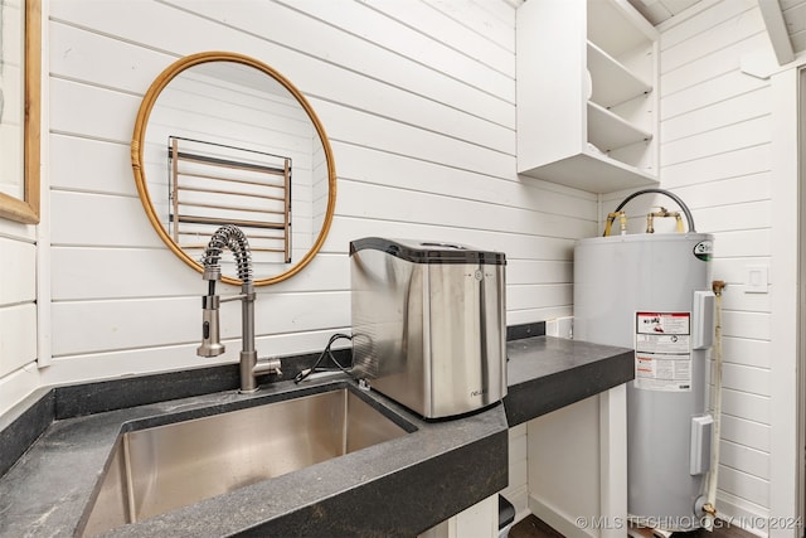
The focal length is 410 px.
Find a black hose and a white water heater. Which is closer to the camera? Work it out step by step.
Black hose: at (668, 194), depth ≈ 168.1 cm
White water heater: at (665, 360), depth ≈ 148.3 cm
Depths: 148.3 < 168.1
Closer to the camera: white water heater
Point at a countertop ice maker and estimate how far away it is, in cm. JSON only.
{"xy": [430, 323], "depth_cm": 87.5}
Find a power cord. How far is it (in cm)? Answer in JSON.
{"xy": [323, 357], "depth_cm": 119.0}
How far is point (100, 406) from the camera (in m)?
0.93
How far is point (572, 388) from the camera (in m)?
1.22
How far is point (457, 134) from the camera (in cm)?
154.7
